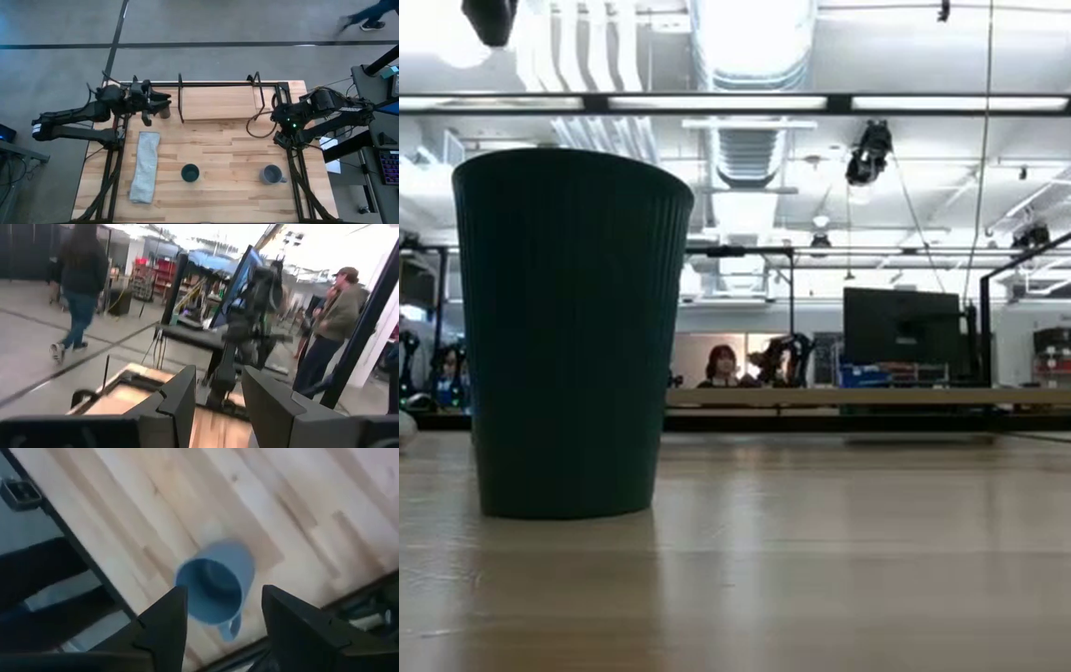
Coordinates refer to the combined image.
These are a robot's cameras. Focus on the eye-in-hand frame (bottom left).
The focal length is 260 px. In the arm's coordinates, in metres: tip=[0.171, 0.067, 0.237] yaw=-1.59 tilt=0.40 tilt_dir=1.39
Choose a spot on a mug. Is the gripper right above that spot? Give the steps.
Mug: at (216, 588)
Where the gripper would land: (290, 514)
Error right in the picture ≈ -0.094 m
Error up in the picture ≈ -0.114 m
Picture right, in the arm's axes = (cos(yaw), sin(yaw)) = (cos(-1.59), sin(-1.59)) = (-0.019, -1.000)
Picture up, in the arm's axes = (-sin(yaw), cos(yaw)) = (1.000, -0.019)
Move = error right × picture right + error up × picture up = -0.094 × (-0.019, -1.000) + (-0.114) × (1.000, -0.019) = (-0.112, 0.096) m
Goal = tip + move = (0.171, 0.067) + (-0.112, 0.096) = (0.059, 0.163) m
Length of the move = √((-0.112)² + 0.096²) = 0.148 m
Lined up (within 0.02 m)? 0.148 ≥ 0.02, so no
